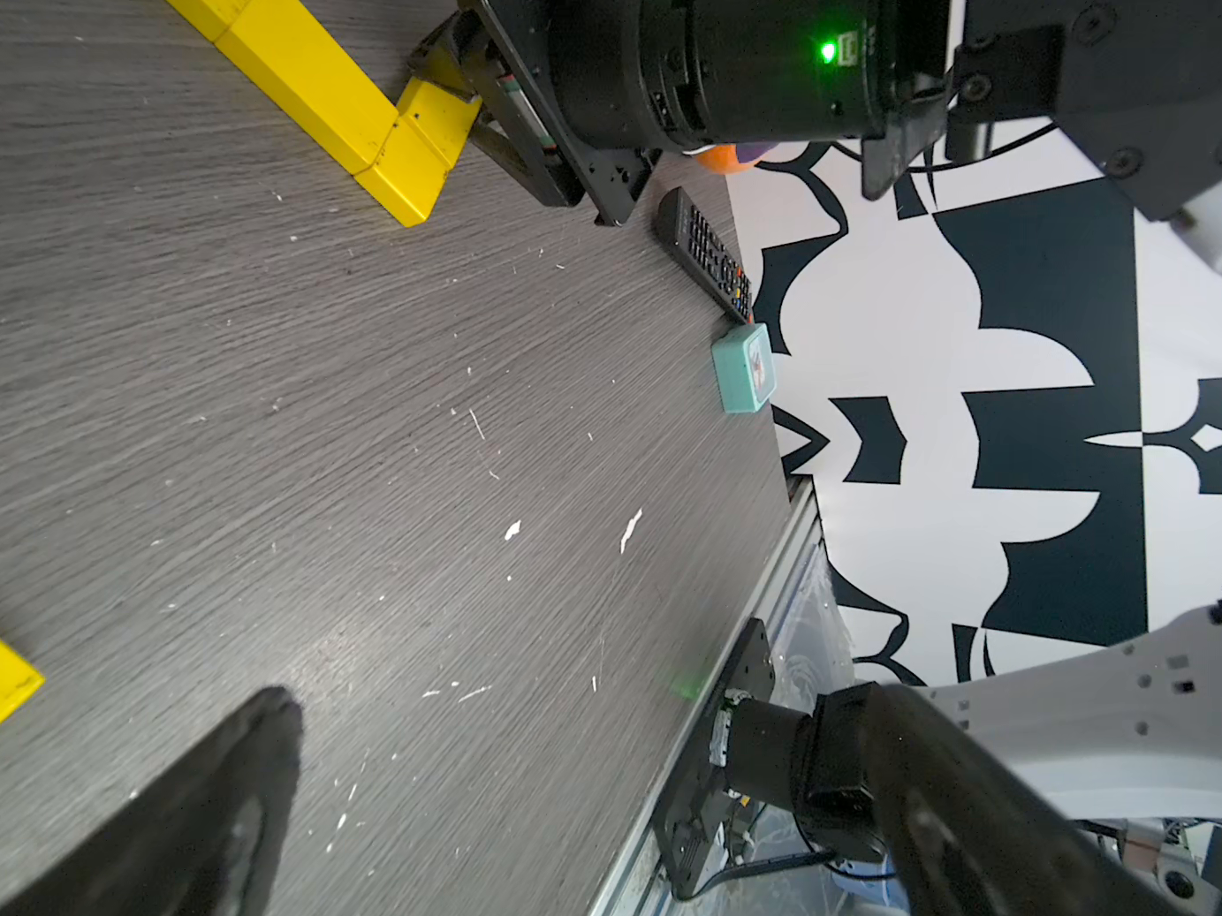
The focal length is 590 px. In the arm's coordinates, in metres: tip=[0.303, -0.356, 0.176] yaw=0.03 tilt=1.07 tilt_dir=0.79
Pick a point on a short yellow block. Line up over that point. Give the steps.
Short yellow block: at (277, 41)
Going straight down, the gripper lands at: (182, 617)
Error right in the picture ≈ 0.003 m
Error up in the picture ≈ 0.184 m
Picture right, in the arm's axes = (cos(yaw), sin(yaw)) = (cos(0.03), sin(0.03)) = (1.000, 0.030)
Picture up, in the arm's axes = (-sin(yaw), cos(yaw)) = (-0.030, 1.000)
Move = error right * picture right + error up * picture up = 0.003 * (1.000, 0.030) + 0.184 * (-0.030, 1.000) = (-0.003, 0.184) m
Target = tip + move = (0.303, -0.356) + (-0.003, 0.184) = (0.300, -0.172) m
Distance to move = sqrt((-0.003)^2 + 0.184^2) = 0.184 m
Already lined up (within 0.02 m)? 0.184 >= 0.02, so no
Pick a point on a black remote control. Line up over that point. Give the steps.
Black remote control: at (689, 240)
Going straight down, the gripper lands at: (182, 617)
Error right in the picture ≈ 0.310 m
Error up in the picture ≈ 0.216 m
Picture right, in the arm's axes = (cos(yaw), sin(yaw)) = (cos(0.03), sin(0.03)) = (1.000, 0.030)
Picture up, in the arm's axes = (-sin(yaw), cos(yaw)) = (-0.030, 1.000)
Move = error right * picture right + error up * picture up = 0.310 * (1.000, 0.030) + 0.216 * (-0.030, 1.000) = (0.304, 0.225) m
Target = tip + move = (0.303, -0.356) + (0.304, 0.225) = (0.607, -0.131) m
Distance to move = sqrt(0.304^2 + 0.225^2) = 0.378 m
Already lined up (within 0.02 m)? 0.378 >= 0.02, so no
